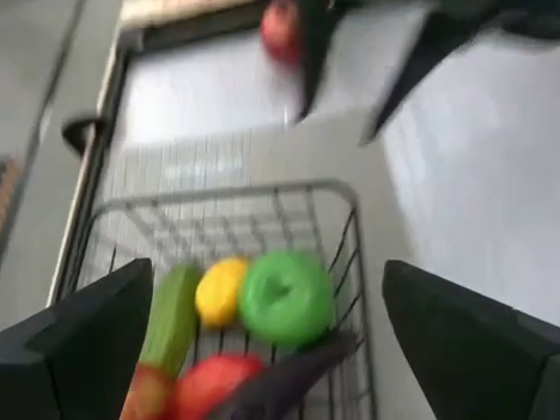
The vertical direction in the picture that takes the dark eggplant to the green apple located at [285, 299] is up.
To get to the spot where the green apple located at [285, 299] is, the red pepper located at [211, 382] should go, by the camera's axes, 5.7cm right, 6.3cm up and 0.2cm forward.
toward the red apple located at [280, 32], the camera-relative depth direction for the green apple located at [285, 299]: farther
